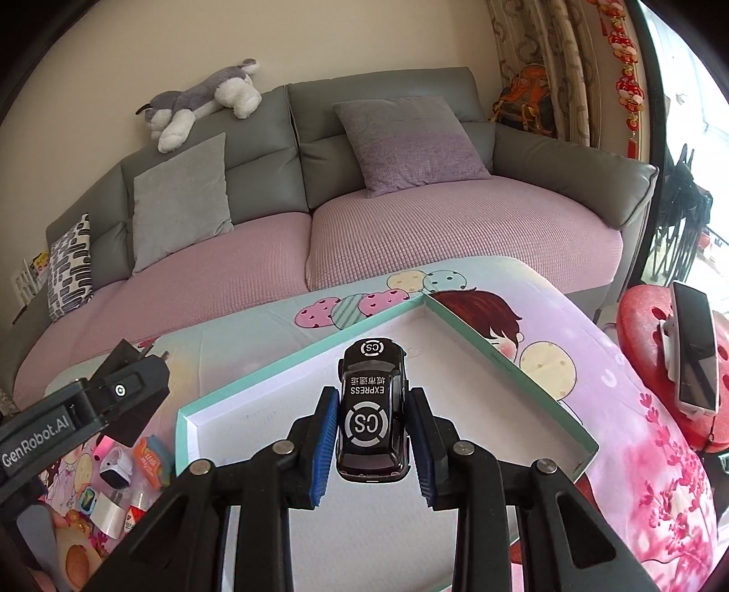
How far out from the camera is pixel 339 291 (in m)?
0.387

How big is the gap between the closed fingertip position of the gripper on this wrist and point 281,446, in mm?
60

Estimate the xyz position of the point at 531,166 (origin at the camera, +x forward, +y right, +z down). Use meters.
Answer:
(0.716, 0.542, -0.519)

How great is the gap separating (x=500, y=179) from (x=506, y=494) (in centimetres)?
92.6

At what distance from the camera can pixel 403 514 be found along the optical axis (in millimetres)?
161

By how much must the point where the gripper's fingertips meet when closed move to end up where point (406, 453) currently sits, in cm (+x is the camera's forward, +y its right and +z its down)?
(-1.8, 1.5, 2.0)

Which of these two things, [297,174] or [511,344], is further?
[297,174]

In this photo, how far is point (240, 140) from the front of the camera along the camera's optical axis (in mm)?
762

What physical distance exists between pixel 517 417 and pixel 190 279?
64.3 centimetres

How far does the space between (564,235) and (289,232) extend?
660 mm

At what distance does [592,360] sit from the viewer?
21.4 cm

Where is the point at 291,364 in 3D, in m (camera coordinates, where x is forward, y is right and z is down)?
(0.263, -0.075, 0.042)

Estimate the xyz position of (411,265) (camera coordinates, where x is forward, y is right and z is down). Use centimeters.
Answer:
(45.8, 7.0, -9.3)

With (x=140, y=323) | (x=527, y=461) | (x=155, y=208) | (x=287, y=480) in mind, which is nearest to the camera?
(x=287, y=480)

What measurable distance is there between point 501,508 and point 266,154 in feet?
3.536

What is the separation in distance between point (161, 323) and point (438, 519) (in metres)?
0.543

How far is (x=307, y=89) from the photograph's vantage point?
756 millimetres

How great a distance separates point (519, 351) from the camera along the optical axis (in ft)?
0.797

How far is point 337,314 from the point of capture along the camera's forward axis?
1.133 feet

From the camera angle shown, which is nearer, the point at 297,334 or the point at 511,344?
the point at 511,344

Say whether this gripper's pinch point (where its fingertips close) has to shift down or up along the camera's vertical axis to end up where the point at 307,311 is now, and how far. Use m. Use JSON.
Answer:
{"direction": "up", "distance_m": 0.050}

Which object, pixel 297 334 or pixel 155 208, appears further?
pixel 155 208

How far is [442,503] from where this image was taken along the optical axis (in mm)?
63

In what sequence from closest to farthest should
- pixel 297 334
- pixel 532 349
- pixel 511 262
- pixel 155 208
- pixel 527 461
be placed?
pixel 527 461 → pixel 532 349 → pixel 297 334 → pixel 511 262 → pixel 155 208

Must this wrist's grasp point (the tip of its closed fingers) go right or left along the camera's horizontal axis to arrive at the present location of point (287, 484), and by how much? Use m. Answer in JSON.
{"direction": "left", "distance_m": 0.024}

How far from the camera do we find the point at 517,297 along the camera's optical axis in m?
0.305

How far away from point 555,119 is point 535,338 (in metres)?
1.153
